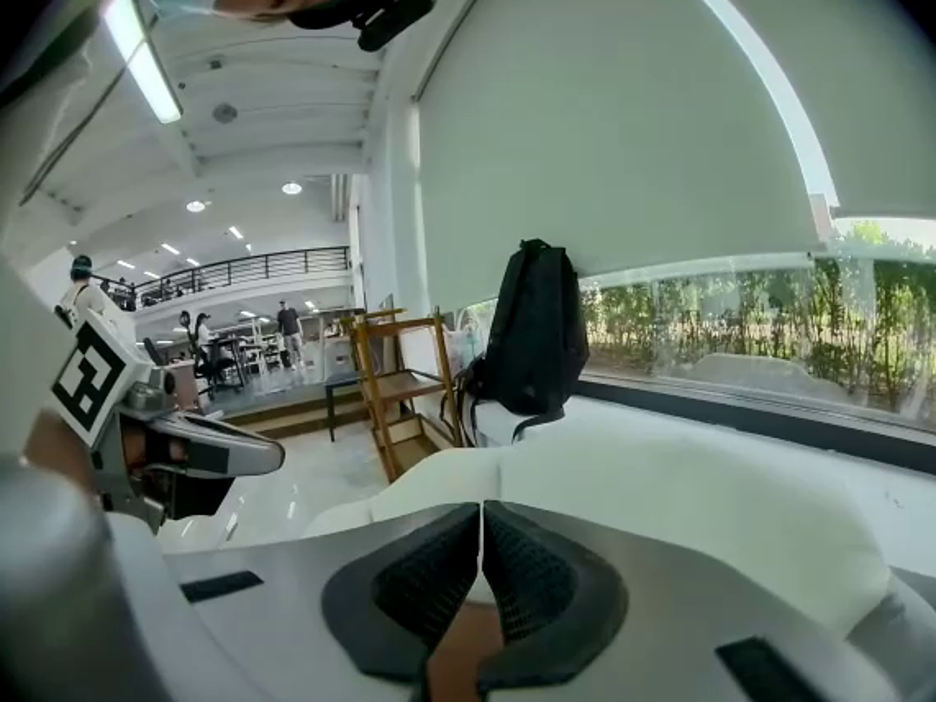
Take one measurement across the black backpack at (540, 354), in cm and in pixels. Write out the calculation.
Actual span ≈ 28.2 cm
Opposite edges: (491, 333), (580, 372)
Apparent span = √((580 - 491)² + (372 - 333)²) = 97 px
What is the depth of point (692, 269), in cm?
41.6
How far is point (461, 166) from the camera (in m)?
0.956
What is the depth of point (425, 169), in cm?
127.9
